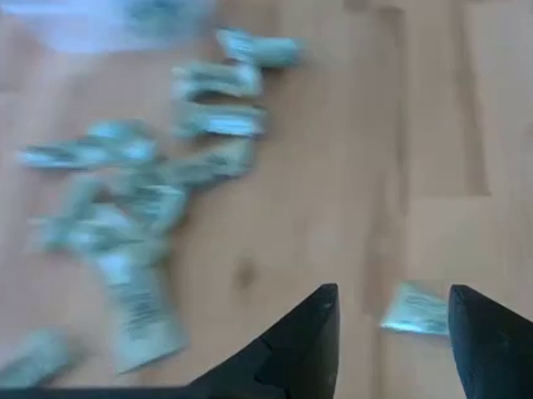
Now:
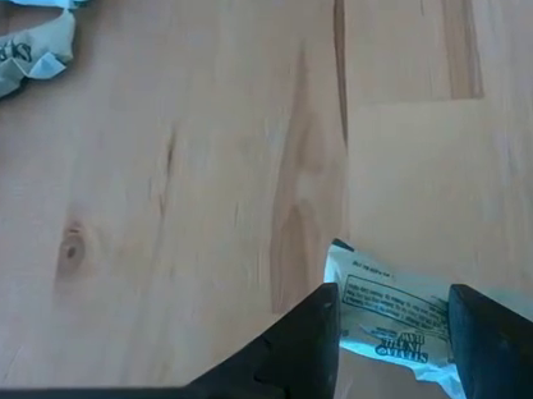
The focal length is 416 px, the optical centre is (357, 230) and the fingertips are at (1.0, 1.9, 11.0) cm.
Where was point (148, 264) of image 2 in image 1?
[288, 286]
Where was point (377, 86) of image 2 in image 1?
[426, 186]
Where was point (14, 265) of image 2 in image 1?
[211, 285]
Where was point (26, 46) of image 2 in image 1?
[224, 158]
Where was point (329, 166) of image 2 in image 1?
[395, 233]
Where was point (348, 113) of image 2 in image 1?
[408, 202]
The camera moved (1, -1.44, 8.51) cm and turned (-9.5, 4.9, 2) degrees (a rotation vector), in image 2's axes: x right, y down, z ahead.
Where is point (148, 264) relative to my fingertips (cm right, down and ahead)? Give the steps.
Same point in image 1: (288, 286)
Lens distortion: small
With the camera's turn undone = (288, 286) rotated by (9.5, -4.9, -2) degrees = (252, 220)
Disparity in x = 252 − 148 = 104 px
Pixels from centre = 252 − 357 = -105 px
Depth = (focal length × move right − pixels from centre × move ahead) / disparity = (416 × 1 − (-105) × 8.51) / 104 = (416 − (-893.55)) / 104 = 1309.55 / 104 = 12.6 cm
Right of the camera = (x − centre x) × depth / focal length = (148 − 357) × 12.6 / 416 = -6.3 cm
Down from the camera = (y − centre y) × depth / focal length = (264 − 230) × 12.6 / 416 = 1.0 cm
From the fingertips = (right, down, depth) − fingertips = (-6.3, 1.0, 12.6) − (1.0, 1.9, 11.0) = (-7.3, -0.9, 1.6) cm
Between the fingers? no
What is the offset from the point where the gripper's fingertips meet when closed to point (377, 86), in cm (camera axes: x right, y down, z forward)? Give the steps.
Same point in image 1: (426, 186)
Lens distortion: small, but there's too little parallax to triangulate reliably
Depth by eye ≈ 13.2 cm
Right of the camera = (x − centre x) × depth / focal length = (377 − 357) × 13.2 / 416 = 0.6 cm
Down from the camera = (y − centre y) × depth / focal length = (86 − 230) × 13.2 / 416 = -4.6 cm
From the fingertips = (right, down, depth) − fingertips = (0.6, -4.6, 13.2) − (1.0, 1.9, 11.0) = (-0.4, -6.5, 2.2) cm
Between the fingers? no
